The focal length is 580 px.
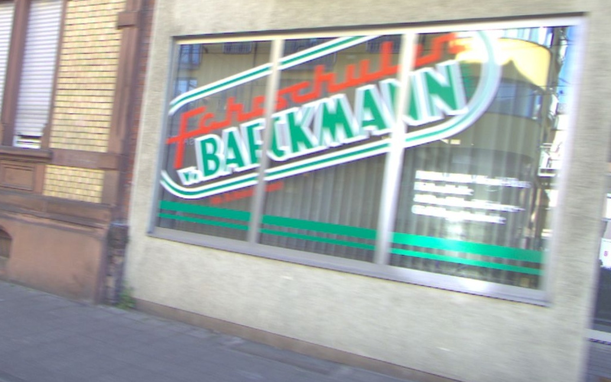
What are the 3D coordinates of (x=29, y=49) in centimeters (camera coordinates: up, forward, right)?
(199, 798, -397)

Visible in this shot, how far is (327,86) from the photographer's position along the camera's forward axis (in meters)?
6.58

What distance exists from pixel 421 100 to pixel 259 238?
217 centimetres

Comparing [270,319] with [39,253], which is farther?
[39,253]

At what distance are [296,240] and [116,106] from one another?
2729 millimetres

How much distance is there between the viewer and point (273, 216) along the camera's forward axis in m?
6.67

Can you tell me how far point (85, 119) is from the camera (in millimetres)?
7158

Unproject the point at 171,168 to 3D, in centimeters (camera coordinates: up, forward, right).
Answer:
(28, 719, -168)

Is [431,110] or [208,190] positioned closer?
[431,110]

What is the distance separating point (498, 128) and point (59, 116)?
5.23 metres

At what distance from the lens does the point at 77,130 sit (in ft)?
23.6

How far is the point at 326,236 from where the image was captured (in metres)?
6.41

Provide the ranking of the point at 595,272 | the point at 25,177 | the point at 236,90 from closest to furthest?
1. the point at 595,272
2. the point at 236,90
3. the point at 25,177

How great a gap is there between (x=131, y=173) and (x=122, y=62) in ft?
4.32

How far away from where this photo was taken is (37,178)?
7396 millimetres

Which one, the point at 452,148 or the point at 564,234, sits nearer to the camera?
the point at 564,234

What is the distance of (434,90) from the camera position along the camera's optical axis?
226 inches

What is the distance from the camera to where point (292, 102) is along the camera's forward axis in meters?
6.68

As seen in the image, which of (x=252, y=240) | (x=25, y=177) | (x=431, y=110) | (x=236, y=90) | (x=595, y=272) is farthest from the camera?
(x=25, y=177)

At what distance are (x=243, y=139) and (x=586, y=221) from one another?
334cm

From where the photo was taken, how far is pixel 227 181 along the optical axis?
657 centimetres

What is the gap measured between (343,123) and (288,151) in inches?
25.7

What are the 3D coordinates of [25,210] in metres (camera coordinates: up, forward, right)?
(-0.24, 7.39, -3.77)
